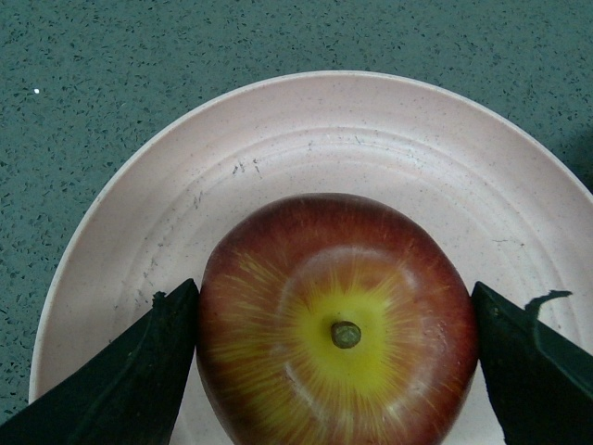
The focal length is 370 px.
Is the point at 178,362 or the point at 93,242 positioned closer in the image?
the point at 178,362

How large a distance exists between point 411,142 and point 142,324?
0.14 m

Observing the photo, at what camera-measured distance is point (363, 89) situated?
0.16 m

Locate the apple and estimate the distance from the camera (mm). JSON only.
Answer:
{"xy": [338, 306], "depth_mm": 84}

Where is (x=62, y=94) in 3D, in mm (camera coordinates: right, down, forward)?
(-116, -67, 182)

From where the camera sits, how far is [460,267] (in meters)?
0.16

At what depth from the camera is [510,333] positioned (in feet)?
0.27

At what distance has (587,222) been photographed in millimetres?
149

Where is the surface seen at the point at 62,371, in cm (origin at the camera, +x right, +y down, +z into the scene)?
(-7.8, 4.8, 12.3)

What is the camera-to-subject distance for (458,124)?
163mm

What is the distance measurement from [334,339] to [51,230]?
0.464 ft

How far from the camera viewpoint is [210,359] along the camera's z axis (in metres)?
0.09

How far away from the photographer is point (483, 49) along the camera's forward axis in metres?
0.21

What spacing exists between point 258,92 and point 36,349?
0.404ft

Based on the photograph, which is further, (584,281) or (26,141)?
(26,141)

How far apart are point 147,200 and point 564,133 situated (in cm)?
21.3

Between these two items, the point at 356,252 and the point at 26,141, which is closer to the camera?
the point at 356,252

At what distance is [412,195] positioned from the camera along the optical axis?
170 mm
